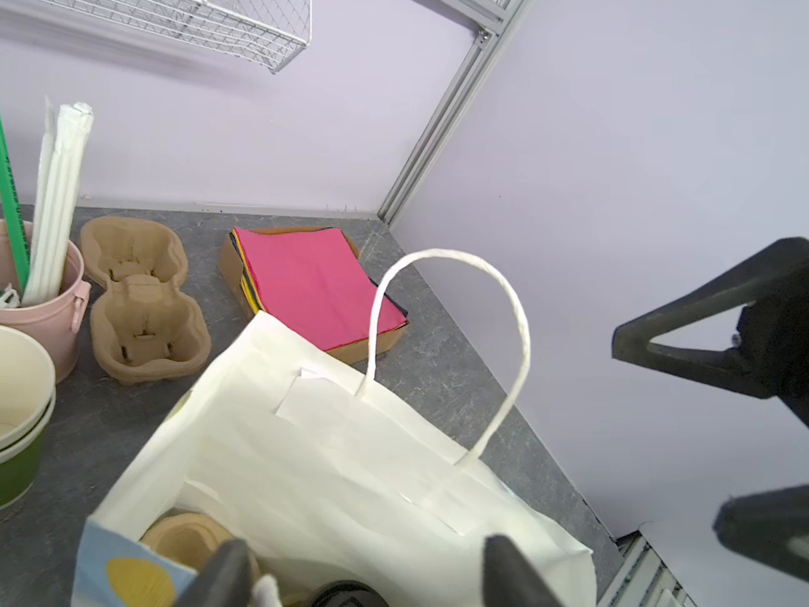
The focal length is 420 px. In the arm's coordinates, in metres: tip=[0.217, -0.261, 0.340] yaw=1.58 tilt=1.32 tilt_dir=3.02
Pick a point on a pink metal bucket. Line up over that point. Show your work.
Pink metal bucket: pixel (51, 321)
Where the gripper would land: below the image
Error right in the image ≈ -0.157 m
Error up in the image ≈ 0.223 m
Image right, in the arm's axes = (cos(yaw), sin(yaw)) = (cos(1.58), sin(1.58)) = (-0.009, 1.000)
Image up, in the arm's axes = (-sin(yaw), cos(yaw)) = (-1.000, -0.009)
Move = error right × image right + error up × image up = -0.157 × (-0.009, 1.000) + 0.223 × (-1.000, -0.009) = (-0.222, -0.159) m
New position = tip + move = (0.217, -0.261) + (-0.222, -0.159) = (-0.005, -0.420) m
Distance to move = √((-0.222)² + (-0.159)²) = 0.273 m
Lined up before moving (within 0.02 m)? 0.273 ≥ 0.02, so no
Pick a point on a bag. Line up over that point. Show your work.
Bag: pixel (289, 448)
Where the gripper would land: below the image
Error right in the image ≈ 0.023 m
Error up in the image ≈ 0.105 m
Image right, in the arm's axes = (cos(yaw), sin(yaw)) = (cos(1.58), sin(1.58)) = (-0.009, 1.000)
Image up, in the arm's axes = (-sin(yaw), cos(yaw)) = (-1.000, -0.009)
Move = error right × image right + error up × image up = 0.023 × (-0.009, 1.000) + 0.105 × (-1.000, -0.009) = (-0.105, 0.022) m
New position = tip + move = (0.217, -0.261) + (-0.105, 0.022) = (0.112, -0.239) m
Distance to move = √((-0.105)² + 0.022²) = 0.107 m
Lined up before moving (within 0.02 m)? 0.107 ≥ 0.02, so no
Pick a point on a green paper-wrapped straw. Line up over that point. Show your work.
Green paper-wrapped straw: pixel (14, 222)
Where the gripper would land: below the image
Error right in the image ≈ -0.212 m
Error up in the image ≈ 0.281 m
Image right, in the arm's axes = (cos(yaw), sin(yaw)) = (cos(1.58), sin(1.58)) = (-0.009, 1.000)
Image up, in the arm's axes = (-sin(yaw), cos(yaw)) = (-1.000, -0.009)
Move = error right × image right + error up × image up = -0.212 × (-0.009, 1.000) + 0.281 × (-1.000, -0.009) = (-0.279, -0.215) m
New position = tip + move = (0.217, -0.261) + (-0.279, -0.215) = (-0.062, -0.476) m
Distance to move = √((-0.279)² + (-0.215)²) = 0.352 m
Lined up before moving (within 0.02 m)? 0.352 ≥ 0.02, so no
